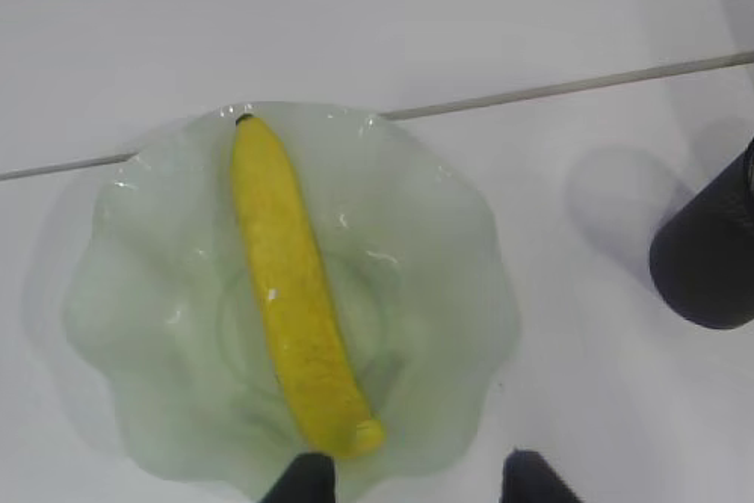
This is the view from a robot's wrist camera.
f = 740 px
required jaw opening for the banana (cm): 3.8
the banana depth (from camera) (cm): 35.0
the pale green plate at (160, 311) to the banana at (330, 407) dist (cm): 11.1
